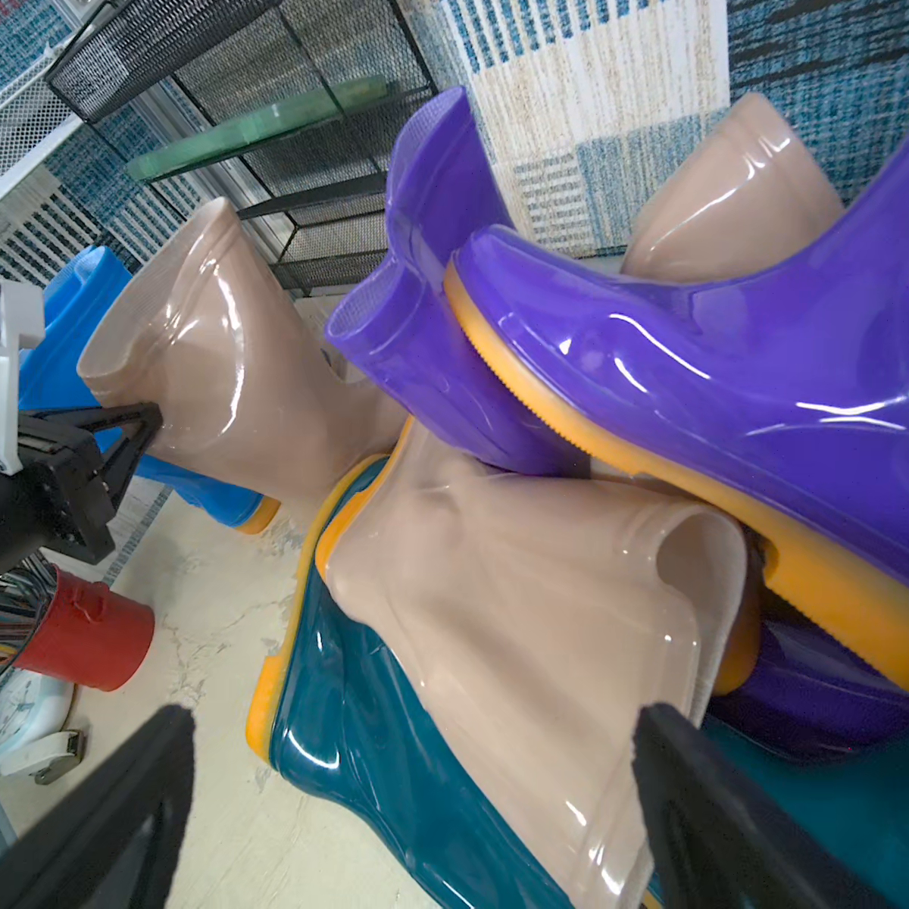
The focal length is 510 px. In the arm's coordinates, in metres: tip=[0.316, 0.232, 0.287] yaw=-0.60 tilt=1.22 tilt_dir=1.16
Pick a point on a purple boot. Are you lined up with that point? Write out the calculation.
Purple boot: at (895, 395)
Going straight down, the gripper lands at: (607, 840)
Offset right in the image: about 0.125 m
Offset up in the image: about 0.088 m
Image right, in the arm's axes = (cos(yaw), sin(yaw)) = (cos(-0.60), sin(-0.60)) = (0.825, -0.565)
Image up, in the arm's axes = (-sin(yaw), cos(yaw)) = (0.565, 0.825)
Move = offset right * image right + offset up * image up = 0.125 * (0.825, -0.565) + 0.088 * (0.565, 0.825) = (0.153, 0.002) m
New position = tip + move = (0.316, 0.232) + (0.153, 0.002) = (0.469, 0.234) m
Distance to move = sqrt(0.153^2 + 0.002^2) = 0.153 m
Lined up (within 0.02 m)? 0.153 >= 0.02, so no
